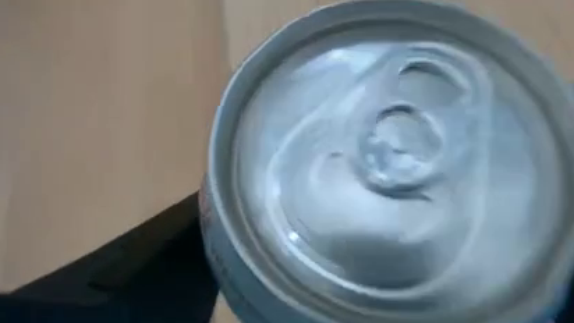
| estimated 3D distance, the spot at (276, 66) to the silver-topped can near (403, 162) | 1.2 inches. |
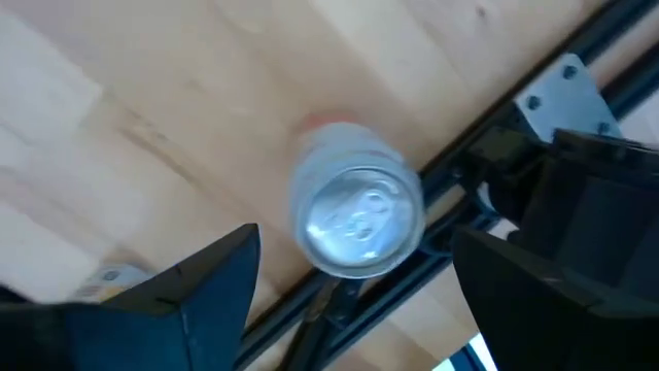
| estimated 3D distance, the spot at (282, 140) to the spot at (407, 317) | 7.7 inches. |
